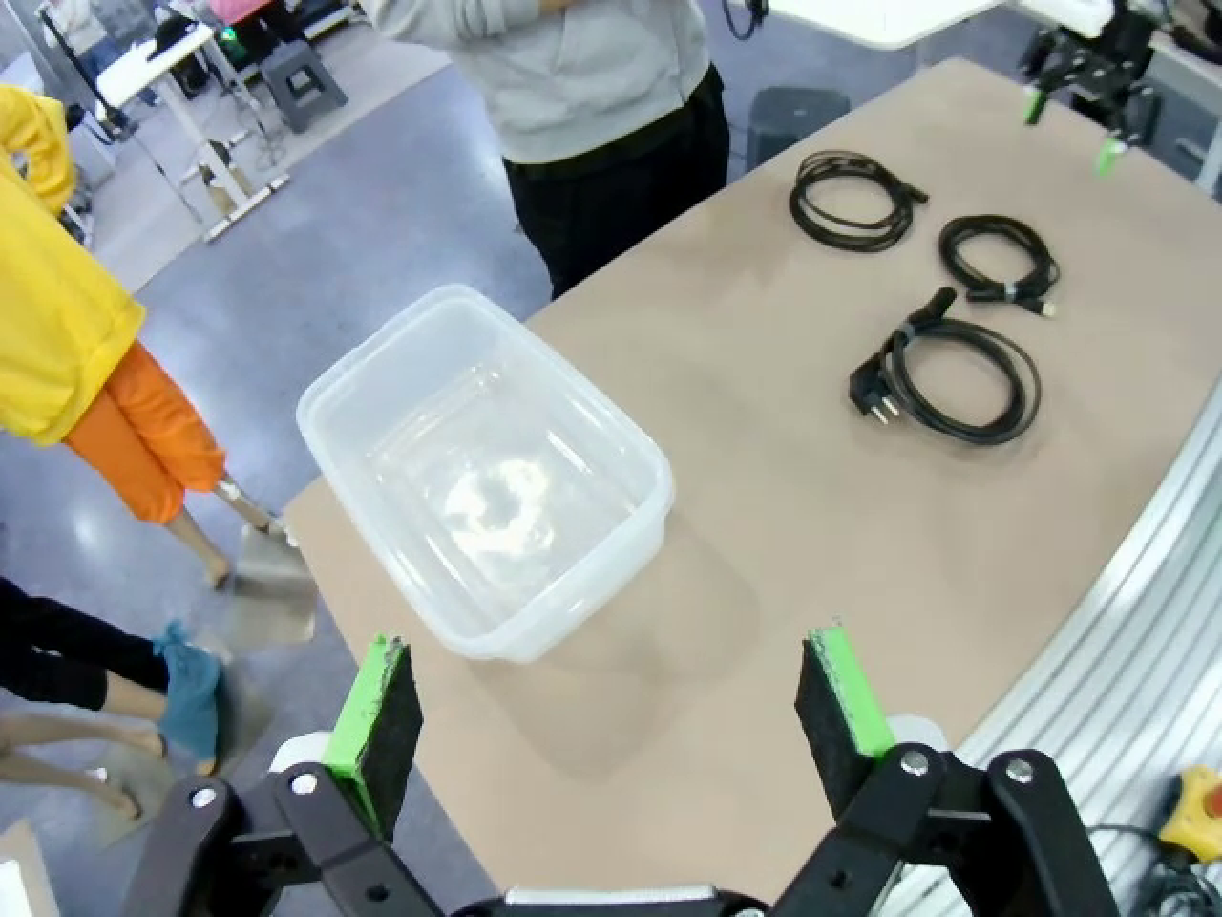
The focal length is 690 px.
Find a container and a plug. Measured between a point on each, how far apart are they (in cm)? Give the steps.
Container: at (506, 495), depth ≈ 63.9 cm
Plug: at (867, 383), depth ≈ 59.4 cm
Gap across the image ≈ 34.4 cm
Depth gap = 63.9 − 59.4 = 4.5 cm
Distance = √(gap across the image² + depth gap²) = √(34.4² + 4.5²) = 34.7 cm
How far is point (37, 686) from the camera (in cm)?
107.2
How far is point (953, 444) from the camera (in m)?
0.575
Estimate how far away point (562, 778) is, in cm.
50.6
